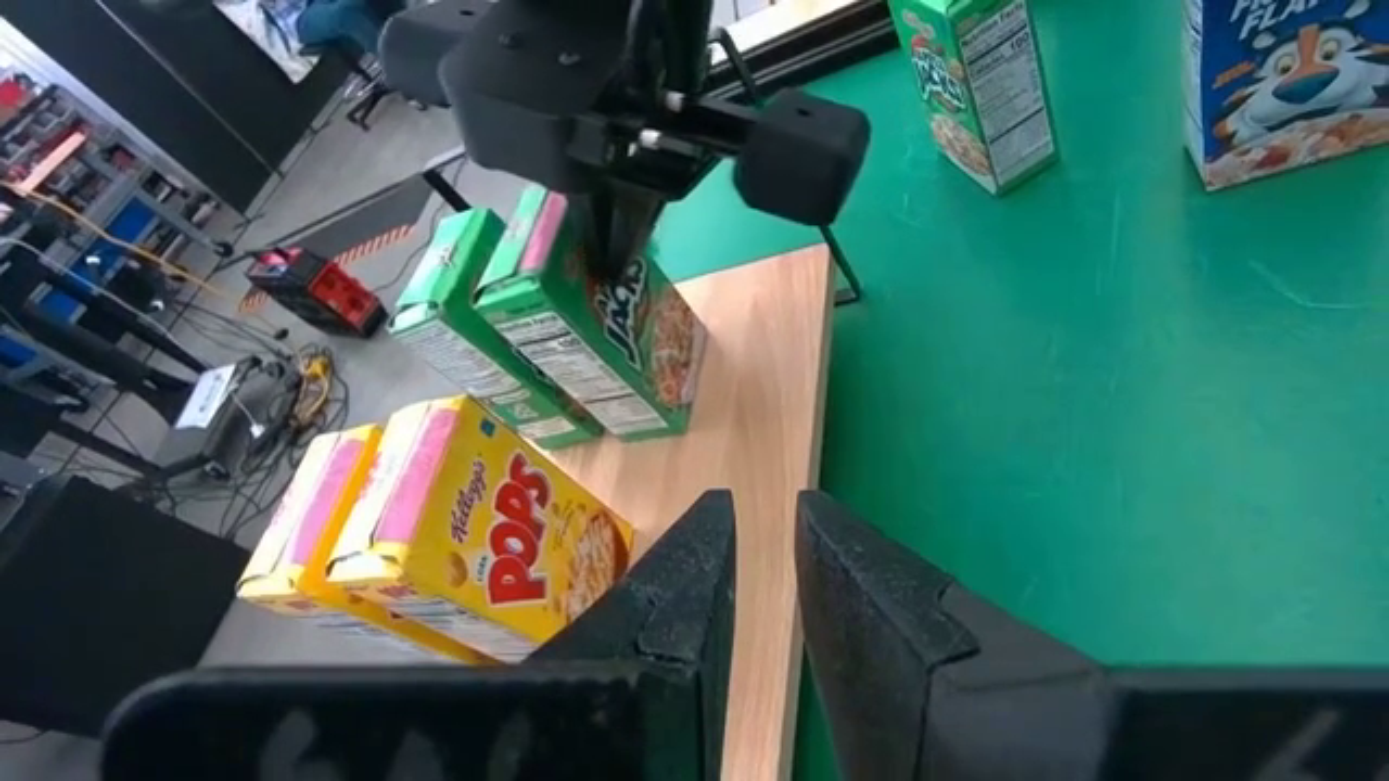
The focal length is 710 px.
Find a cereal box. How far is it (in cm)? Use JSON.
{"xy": [485, 549], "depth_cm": 26.1}
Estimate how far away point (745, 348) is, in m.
0.385
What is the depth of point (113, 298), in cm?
288.4
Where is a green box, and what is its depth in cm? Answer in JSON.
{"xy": [610, 335], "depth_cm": 32.8}
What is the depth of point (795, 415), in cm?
34.1
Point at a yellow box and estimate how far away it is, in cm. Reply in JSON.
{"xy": [283, 584], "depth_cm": 25.5}
